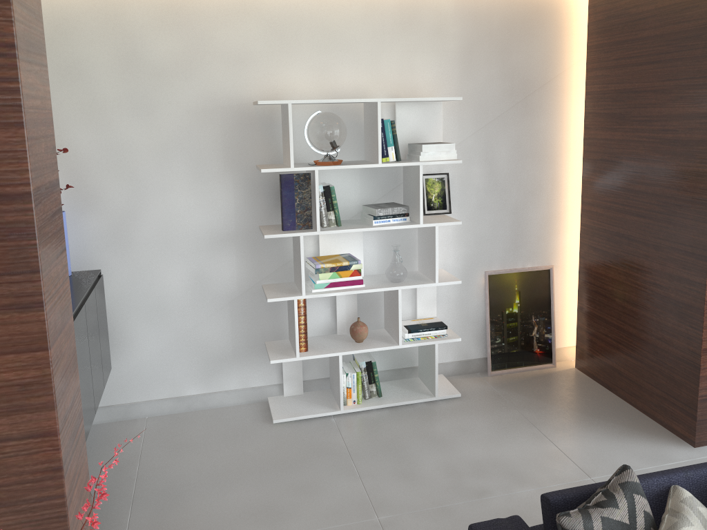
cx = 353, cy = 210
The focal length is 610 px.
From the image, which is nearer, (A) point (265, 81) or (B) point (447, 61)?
(A) point (265, 81)

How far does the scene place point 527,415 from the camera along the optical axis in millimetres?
3516

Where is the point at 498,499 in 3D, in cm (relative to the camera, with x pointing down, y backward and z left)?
(131, -276, -66)

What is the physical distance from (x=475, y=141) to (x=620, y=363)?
161 centimetres

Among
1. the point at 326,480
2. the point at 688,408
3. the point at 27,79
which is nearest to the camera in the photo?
the point at 27,79

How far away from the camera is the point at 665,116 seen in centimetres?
319

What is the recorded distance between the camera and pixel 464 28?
372cm

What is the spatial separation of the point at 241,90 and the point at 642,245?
95.3 inches

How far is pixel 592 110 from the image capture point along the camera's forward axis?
378 centimetres

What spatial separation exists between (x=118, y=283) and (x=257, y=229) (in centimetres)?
83

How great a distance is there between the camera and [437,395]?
3.70 metres

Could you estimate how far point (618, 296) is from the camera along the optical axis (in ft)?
12.0

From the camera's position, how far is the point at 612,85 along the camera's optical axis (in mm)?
3590

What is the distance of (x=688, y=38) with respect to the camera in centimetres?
302

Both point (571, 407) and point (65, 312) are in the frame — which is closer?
point (65, 312)

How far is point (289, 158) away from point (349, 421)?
1.54 meters

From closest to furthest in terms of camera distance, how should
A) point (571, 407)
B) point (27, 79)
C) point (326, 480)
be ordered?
point (27, 79) → point (326, 480) → point (571, 407)

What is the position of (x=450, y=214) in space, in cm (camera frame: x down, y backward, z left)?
(2, -388, -62)

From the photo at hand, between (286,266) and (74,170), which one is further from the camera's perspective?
(286,266)

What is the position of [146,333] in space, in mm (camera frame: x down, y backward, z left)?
(712, -3529, 1201)

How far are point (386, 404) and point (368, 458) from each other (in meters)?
0.54

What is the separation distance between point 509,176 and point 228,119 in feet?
5.94

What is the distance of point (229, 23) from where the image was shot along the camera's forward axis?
338cm
